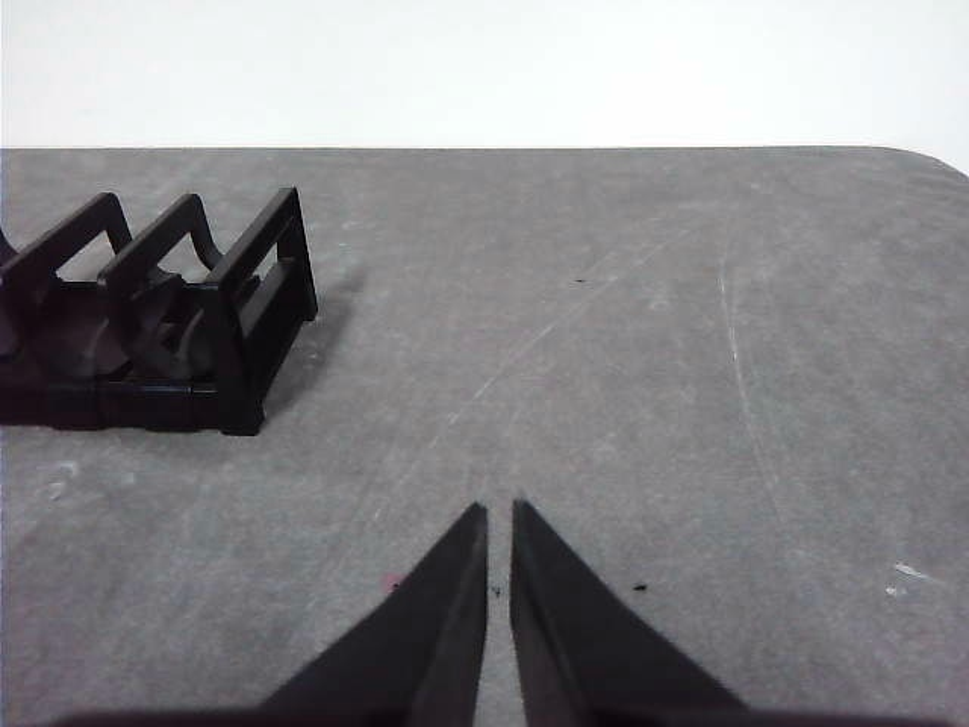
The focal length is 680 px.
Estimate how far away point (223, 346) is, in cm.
29.7
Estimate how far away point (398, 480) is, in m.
0.297
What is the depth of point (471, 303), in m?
0.426
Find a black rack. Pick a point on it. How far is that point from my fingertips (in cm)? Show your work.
Where the fingertips would meet: pixel (502, 525), depth: about 12.3 cm
Black rack: pixel (137, 347), depth: about 31.0 cm
Forward = object depth - fingertip depth = 31.0 - 12.3 = 18.7 cm
Right of the fingertips: about -16.4 cm
Down from the fingertips: about -3.6 cm
Distance = sqrt(forward^2 + right^2 + down^2) = sqrt(18.7^2 + (-16.4)^2 + (-3.6)^2) = 25.1 cm
